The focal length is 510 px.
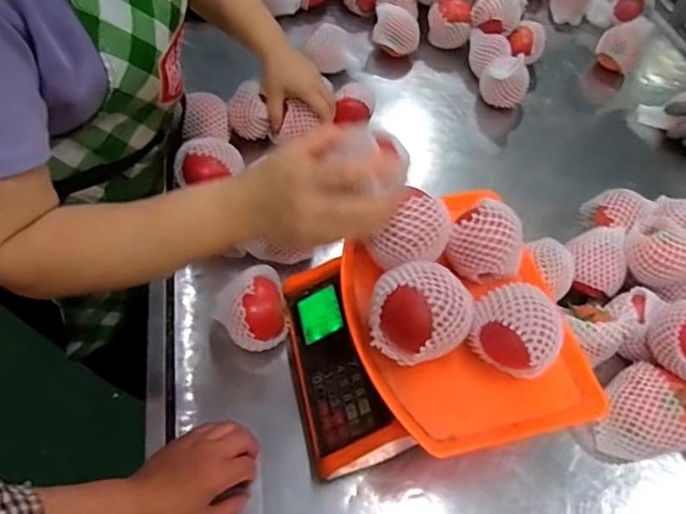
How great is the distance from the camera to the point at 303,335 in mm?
600

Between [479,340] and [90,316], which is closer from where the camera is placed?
[479,340]

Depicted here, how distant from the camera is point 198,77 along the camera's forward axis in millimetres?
957

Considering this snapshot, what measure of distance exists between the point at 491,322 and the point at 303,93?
1.426 feet

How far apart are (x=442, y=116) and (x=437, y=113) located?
1.1cm

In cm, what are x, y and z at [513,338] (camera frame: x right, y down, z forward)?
(15.4, 7.3, 45.5)

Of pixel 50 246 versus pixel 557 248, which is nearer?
pixel 50 246

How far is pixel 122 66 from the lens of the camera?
1.587ft

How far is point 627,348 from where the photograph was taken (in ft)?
2.01

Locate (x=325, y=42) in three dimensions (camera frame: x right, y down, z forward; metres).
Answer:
(-0.030, -0.373, 0.887)

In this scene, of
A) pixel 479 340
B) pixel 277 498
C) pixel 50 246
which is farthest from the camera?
pixel 277 498

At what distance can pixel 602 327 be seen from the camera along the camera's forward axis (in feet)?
1.93

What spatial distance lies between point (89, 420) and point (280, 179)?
1.29m

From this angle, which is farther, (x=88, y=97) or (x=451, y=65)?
(x=451, y=65)

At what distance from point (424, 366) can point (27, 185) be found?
1.250 feet

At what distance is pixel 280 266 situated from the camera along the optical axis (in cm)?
69.5

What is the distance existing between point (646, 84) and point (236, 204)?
3.231 ft

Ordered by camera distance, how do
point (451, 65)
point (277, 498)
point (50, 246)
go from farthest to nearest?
point (451, 65) → point (277, 498) → point (50, 246)

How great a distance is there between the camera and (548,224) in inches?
30.40

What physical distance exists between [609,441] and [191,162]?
624 mm

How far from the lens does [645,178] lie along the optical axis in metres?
0.84

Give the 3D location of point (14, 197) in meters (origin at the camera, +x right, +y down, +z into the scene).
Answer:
(-0.261, -0.048, 0.411)

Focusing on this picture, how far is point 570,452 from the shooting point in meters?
0.57
